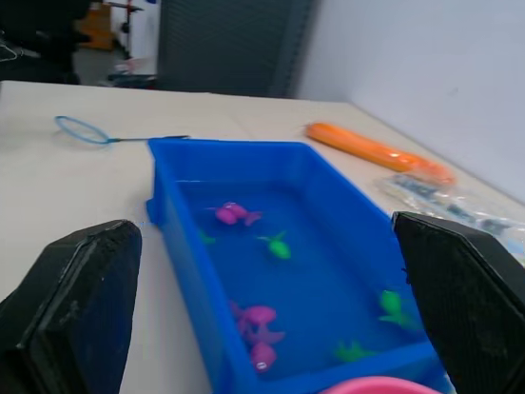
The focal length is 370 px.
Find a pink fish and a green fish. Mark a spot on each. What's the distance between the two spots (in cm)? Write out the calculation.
Pink fish: at (262, 355), depth ≈ 24.6 cm
Green fish: at (356, 348), depth ≈ 27.3 cm
Gap across the image ≈ 7.0 cm
Depth gap = 27.3 - 24.6 = 2.7 cm
Total distance = sqrt(gap across the image^2 + depth gap^2) = sqrt(7.0^2 + 2.7^2) = 7.5 cm
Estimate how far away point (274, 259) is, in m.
0.348
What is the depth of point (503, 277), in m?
0.063
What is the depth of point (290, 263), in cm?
34.9
